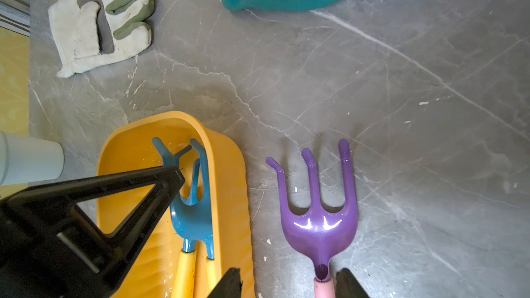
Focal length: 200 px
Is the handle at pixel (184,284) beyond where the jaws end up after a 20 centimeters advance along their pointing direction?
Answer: no
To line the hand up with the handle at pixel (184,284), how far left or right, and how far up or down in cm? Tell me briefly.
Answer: 11.6 centimeters left and 12.6 centimeters down should do it.
